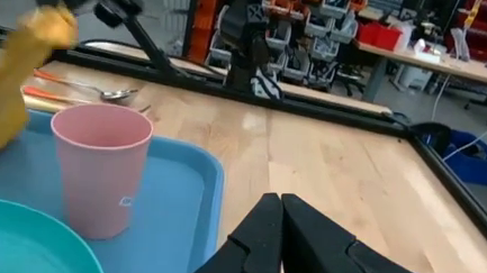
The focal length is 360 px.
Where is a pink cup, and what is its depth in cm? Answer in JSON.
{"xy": [104, 132], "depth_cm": 34.1}
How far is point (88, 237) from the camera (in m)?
0.334
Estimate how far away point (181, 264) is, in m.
0.334
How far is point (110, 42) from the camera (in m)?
0.824
